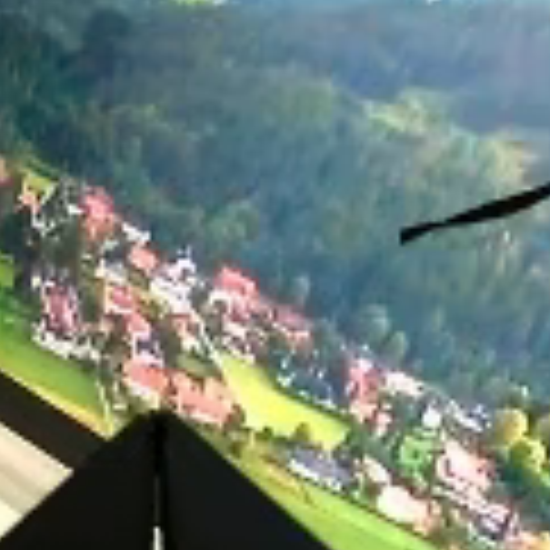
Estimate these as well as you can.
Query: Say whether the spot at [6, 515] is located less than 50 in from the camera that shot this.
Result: Yes
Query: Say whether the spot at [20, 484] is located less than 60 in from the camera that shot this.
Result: Yes
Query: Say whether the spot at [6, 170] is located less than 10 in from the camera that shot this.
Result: No
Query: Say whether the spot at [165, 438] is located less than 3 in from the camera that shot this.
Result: No
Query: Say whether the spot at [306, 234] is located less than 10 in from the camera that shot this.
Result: No
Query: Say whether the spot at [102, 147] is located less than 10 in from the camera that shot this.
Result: No
